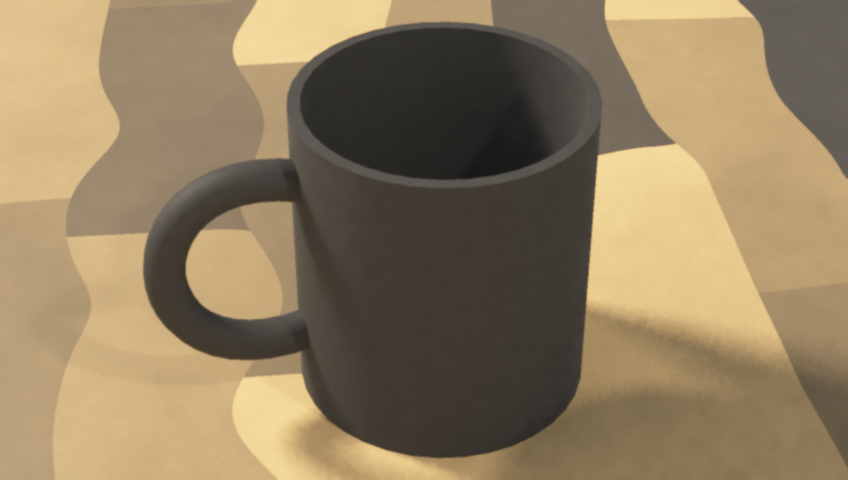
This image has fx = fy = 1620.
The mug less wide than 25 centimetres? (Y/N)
Y
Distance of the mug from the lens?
35.3 centimetres
